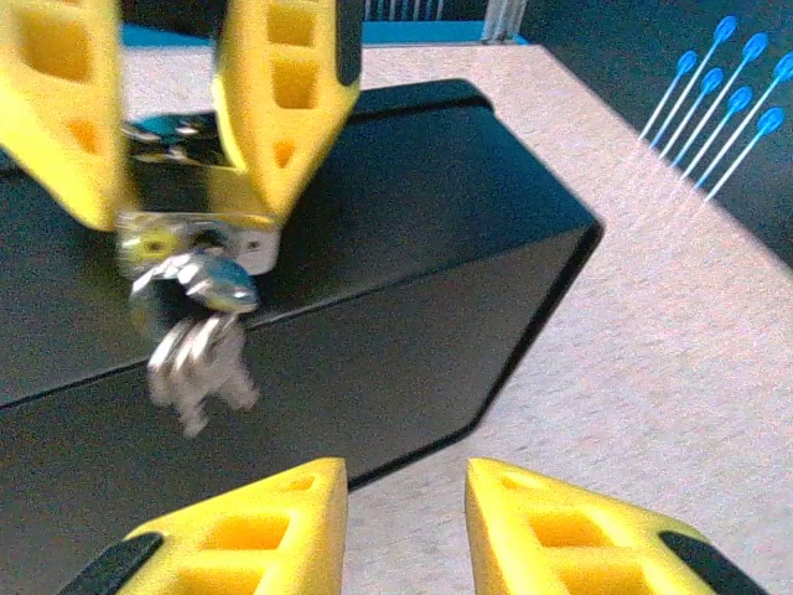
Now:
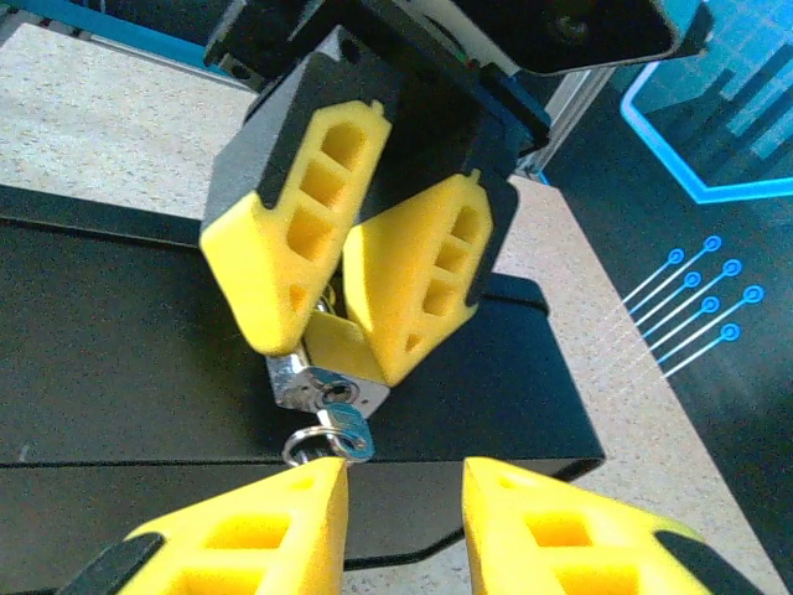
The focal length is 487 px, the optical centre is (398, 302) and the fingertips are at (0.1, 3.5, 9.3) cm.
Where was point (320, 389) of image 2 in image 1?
[179, 243]
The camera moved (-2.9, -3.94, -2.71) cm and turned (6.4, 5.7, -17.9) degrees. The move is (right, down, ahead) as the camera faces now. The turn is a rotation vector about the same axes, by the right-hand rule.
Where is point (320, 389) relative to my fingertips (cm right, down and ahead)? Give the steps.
In image 1: (179, 243)
Lens distortion: small
Without the rotation = (179, 243) rotated by (-6.4, -5.7, 17.9) degrees = (144, 221)
Disparity in x = 144 - 320 = -176 px
Pixels from centre = 144 - 398 = -254 px
Depth = (focal length * move right - pixels from centre * move ahead) / disparity = (487 * (-2.9) - (-254) * (-2.71)) / (-176) = (-1412.3 - 688.34) / (-176) = -2100.64 / (-176) = 11.9 cm
Right of the camera = (x - centre x) * depth / focal length = (320 - 398) * 11.9 / 487 = -1.9 cm
Down from the camera = (y - centre y) * depth / focal length = (389 - 302) * 11.9 / 487 = 2.1 cm
Offset = (right, down, depth) - fingertips = (-1.9, 2.1, 11.9) - (0.1, 3.5, 9.3) = (-2.0, -1.4, 2.6) cm
If I closed now, would that point be between the fingertips? no
